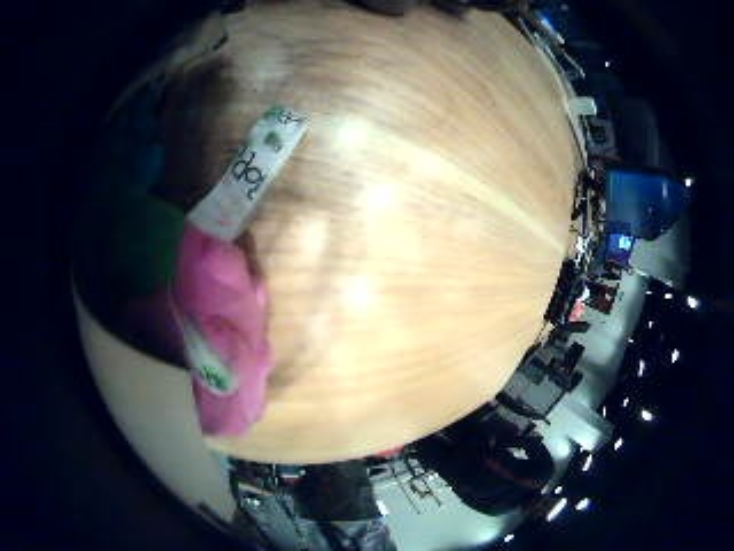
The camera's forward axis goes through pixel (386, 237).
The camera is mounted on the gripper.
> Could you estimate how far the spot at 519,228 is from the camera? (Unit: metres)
From where the picture was taken, the spot at 519,228 is about 0.120 m away.
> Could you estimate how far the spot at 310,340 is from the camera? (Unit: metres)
From where the picture was taken, the spot at 310,340 is about 0.076 m away.
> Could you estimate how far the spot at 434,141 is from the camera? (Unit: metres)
From where the picture was taken, the spot at 434,141 is about 0.074 m away.
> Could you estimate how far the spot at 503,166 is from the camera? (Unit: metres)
From where the picture was taken, the spot at 503,166 is about 0.097 m away.
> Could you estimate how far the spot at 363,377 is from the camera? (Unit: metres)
From where the picture was taken, the spot at 363,377 is about 0.094 m away.
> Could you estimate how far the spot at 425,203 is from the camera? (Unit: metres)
From where the picture was taken, the spot at 425,203 is about 0.080 m away.
